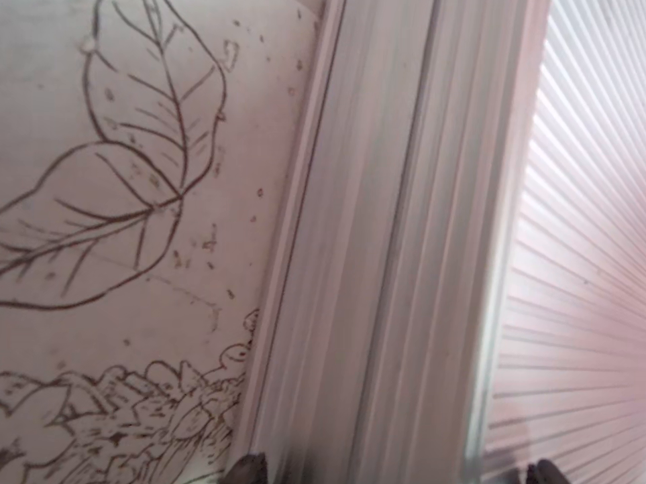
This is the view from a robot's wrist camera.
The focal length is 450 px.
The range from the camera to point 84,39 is 0.09 meters.
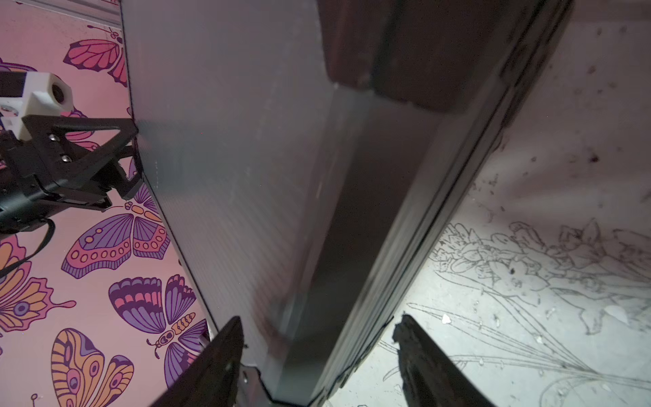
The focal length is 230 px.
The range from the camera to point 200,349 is 0.59 meters.
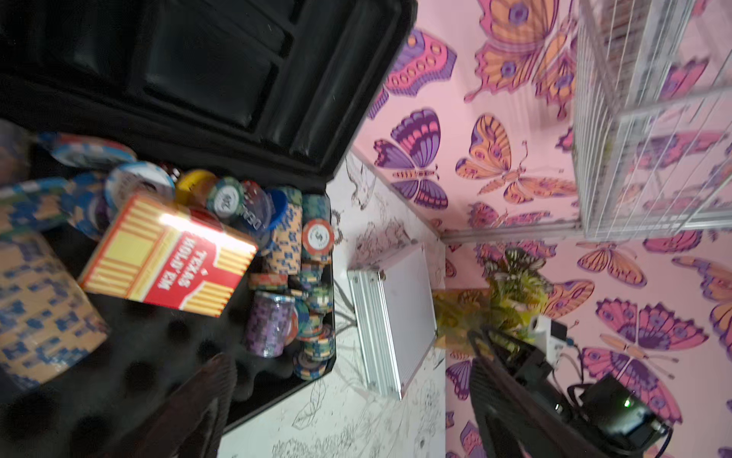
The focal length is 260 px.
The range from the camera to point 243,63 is 0.23 meters.
